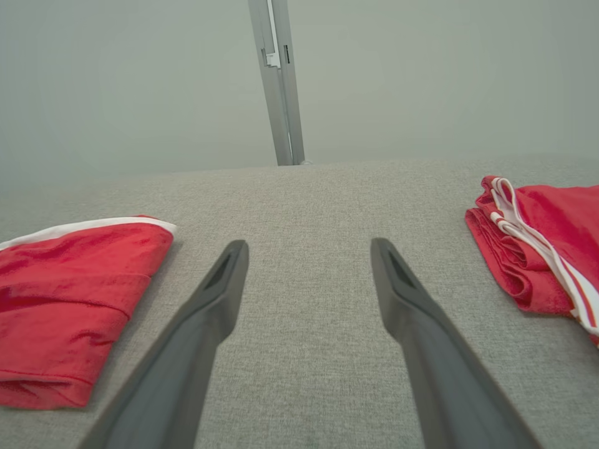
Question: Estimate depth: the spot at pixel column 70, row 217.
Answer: roughly 39.2 cm

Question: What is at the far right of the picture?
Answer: It is a folded piece of cloth, possibly a garment.

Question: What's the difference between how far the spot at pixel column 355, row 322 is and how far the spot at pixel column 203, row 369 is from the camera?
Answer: roughly 14.1 cm

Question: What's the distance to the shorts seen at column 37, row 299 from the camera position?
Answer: roughly 20.4 cm

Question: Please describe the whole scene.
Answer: Two folded red cloth items with white trim lie on a grey textured surface, one on the left and one on the right. Two dark gripper fingers reach in from the bottom, with an empty stretch of surface between them. Behind is a plain pale wall or panel with a metal strip near the top middle.

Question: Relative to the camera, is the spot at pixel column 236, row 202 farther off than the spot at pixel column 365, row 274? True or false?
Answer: true

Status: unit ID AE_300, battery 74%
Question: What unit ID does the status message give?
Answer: AE_300

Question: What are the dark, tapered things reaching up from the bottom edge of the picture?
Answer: They look like the two fingers of a gripper.

